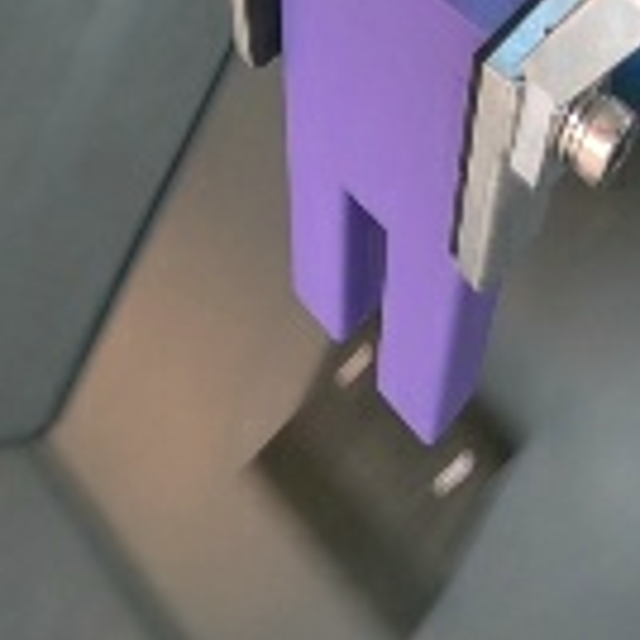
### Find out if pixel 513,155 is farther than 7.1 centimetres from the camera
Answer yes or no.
yes

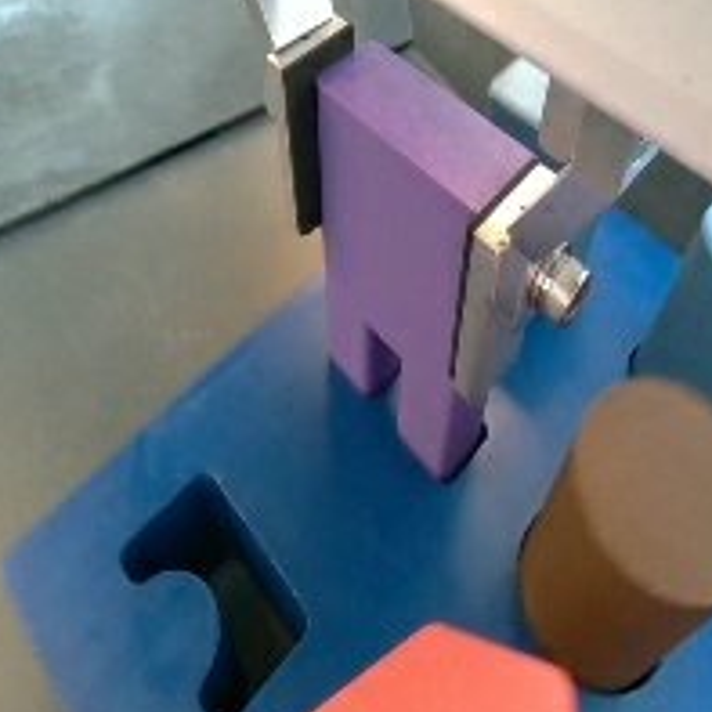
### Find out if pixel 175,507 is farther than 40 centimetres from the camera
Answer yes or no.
no

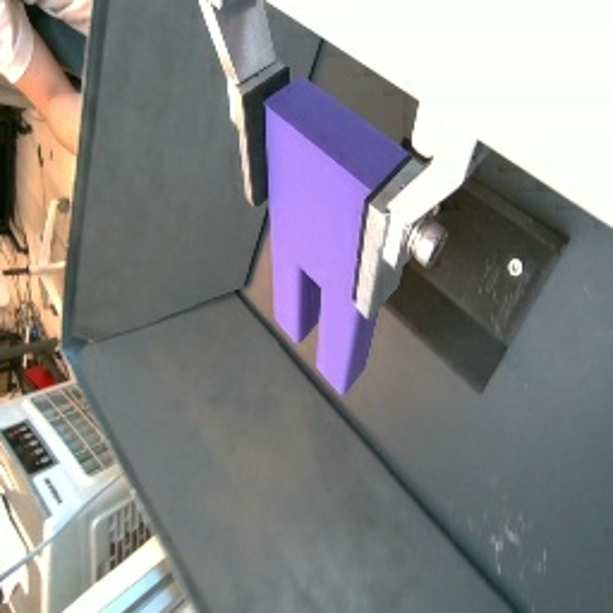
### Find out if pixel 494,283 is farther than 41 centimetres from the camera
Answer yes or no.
no

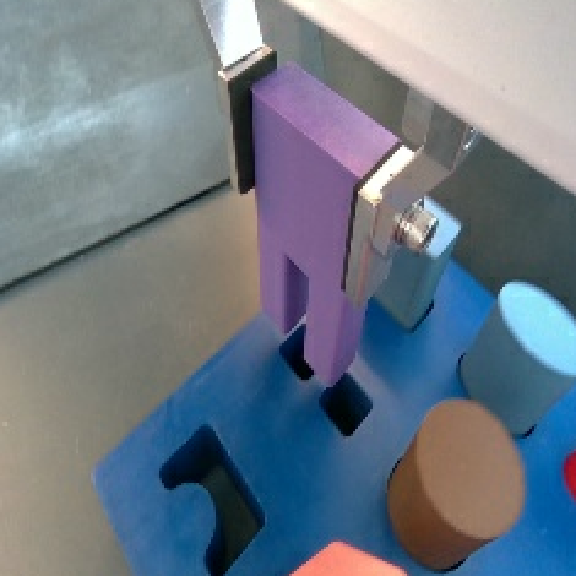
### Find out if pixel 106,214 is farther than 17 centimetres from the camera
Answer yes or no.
yes

